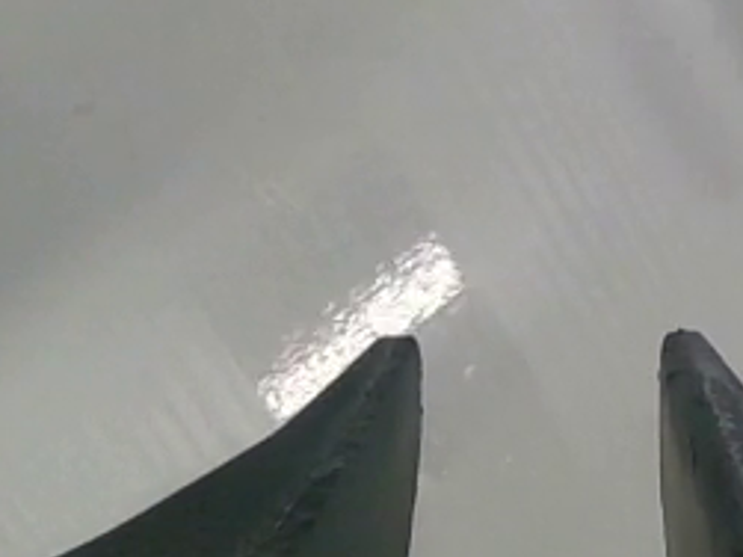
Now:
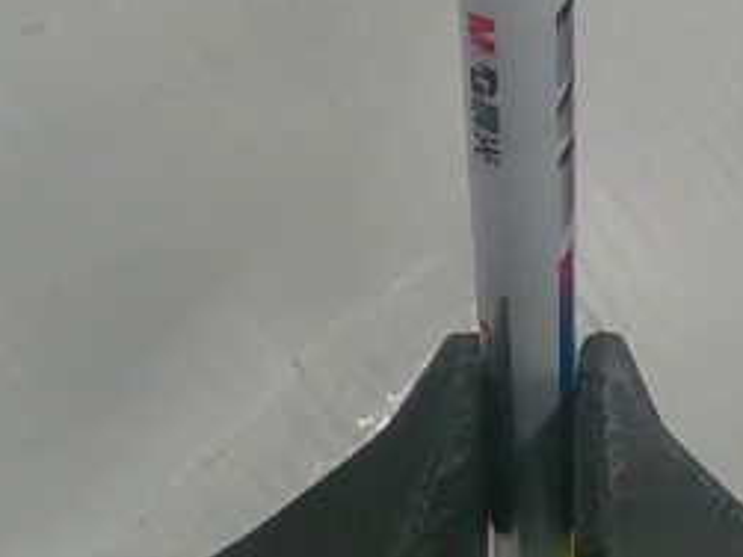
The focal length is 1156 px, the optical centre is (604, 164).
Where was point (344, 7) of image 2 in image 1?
[358, 107]
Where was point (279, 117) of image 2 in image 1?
[292, 203]
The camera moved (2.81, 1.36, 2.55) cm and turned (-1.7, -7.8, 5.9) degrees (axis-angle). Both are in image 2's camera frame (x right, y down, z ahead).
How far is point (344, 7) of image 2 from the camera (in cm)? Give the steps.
Same point in image 1: (358, 107)
Lens distortion: small
Without the rotation = (358, 107) rotated by (1.7, 7.8, -5.9) degrees = (512, 91)
Shift in x = 512 - 344 = 168 px
Pixels from centre = 512 - 604 = -92 px
Depth = (focal length × move right - pixels from centre × move ahead) / shift = (1156 × 2.81 - (-92) × 2.55) / 168 = (3248.36 - (-234.6)) / 168 = 3482.96 / 168 = 20.7 cm
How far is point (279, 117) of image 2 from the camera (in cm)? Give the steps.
Same point in image 1: (292, 203)
Lens distortion: small
Without the rotation = (292, 203) rotated by (1.7, 7.8, -5.9) degrees = (459, 191)
Shift in x = 459 - 279 = 180 px
Pixels from centre = 459 - 604 = -145 px
Depth = (focal length × move right - pixels from centre × move ahead) / shift = (1156 × 2.81 - (-145) × 2.55) / 180 = (3248.36 - (-369.75)) / 180 = 3618.11 / 180 = 20.1 cm
